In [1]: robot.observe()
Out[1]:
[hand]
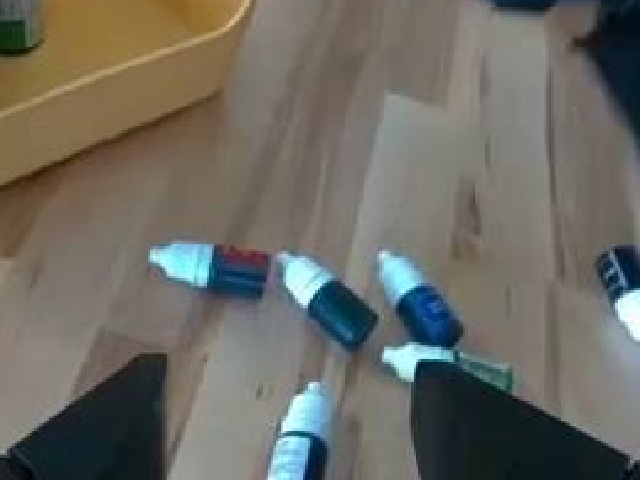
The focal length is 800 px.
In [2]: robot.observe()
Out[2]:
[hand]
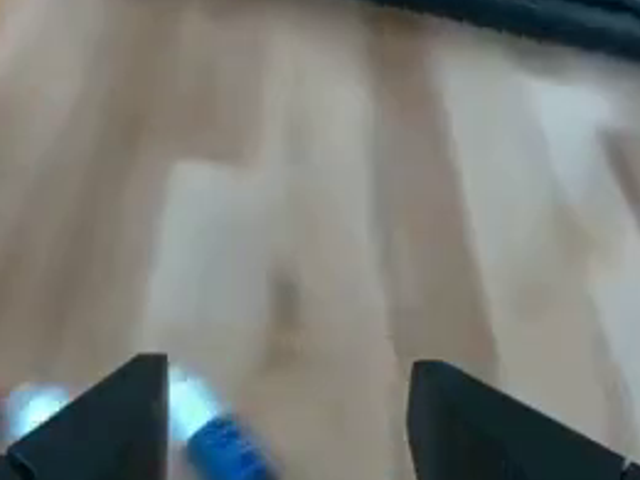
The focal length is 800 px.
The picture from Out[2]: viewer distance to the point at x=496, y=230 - 0.373 meters
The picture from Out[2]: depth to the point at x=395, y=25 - 0.512 meters
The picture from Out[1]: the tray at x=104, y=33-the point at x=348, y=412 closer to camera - the point at x=348, y=412
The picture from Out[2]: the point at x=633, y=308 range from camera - 0.355 meters
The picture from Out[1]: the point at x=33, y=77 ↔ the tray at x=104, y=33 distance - 0.052 meters
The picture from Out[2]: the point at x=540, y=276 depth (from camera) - 0.355 meters
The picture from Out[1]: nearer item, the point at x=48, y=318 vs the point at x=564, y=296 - the point at x=48, y=318
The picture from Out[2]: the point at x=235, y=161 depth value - 0.359 meters
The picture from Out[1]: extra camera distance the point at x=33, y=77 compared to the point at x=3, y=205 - 0.051 meters
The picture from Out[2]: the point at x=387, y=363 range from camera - 0.292 meters
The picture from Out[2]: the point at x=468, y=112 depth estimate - 0.451 meters
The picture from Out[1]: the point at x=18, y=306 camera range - 0.306 meters
